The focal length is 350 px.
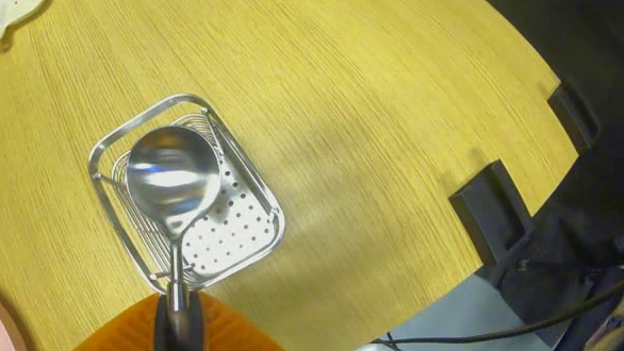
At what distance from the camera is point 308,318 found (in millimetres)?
233

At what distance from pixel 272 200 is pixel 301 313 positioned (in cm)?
9.6

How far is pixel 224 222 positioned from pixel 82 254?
121 mm

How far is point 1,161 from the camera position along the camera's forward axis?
0.774 feet

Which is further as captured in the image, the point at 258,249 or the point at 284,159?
the point at 284,159

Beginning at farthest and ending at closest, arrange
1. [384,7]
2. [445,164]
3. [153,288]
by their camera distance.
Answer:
[384,7] → [445,164] → [153,288]

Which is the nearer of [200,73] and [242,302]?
[242,302]

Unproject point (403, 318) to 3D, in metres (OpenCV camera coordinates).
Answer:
(0.077, 0.119, 0.238)

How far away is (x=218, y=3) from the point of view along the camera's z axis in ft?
0.989

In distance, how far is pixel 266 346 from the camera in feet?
0.330

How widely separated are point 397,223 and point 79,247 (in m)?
0.248

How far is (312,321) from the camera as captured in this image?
0.233m

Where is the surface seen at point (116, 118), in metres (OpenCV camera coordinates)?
(-0.163, -0.057, 0.259)

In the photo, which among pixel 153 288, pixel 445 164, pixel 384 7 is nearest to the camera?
pixel 153 288

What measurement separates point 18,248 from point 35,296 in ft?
0.174

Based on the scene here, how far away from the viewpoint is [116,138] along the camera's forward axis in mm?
252

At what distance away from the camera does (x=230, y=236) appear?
0.781 feet

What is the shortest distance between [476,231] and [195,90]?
0.854ft

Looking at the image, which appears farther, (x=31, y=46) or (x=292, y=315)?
(x=31, y=46)

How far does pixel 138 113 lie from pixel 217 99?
6.9 centimetres

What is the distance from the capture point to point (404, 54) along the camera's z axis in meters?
0.296

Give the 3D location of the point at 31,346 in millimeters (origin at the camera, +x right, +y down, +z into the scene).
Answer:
(-223, 183, 196)

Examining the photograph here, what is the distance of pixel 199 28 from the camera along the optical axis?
0.291 metres
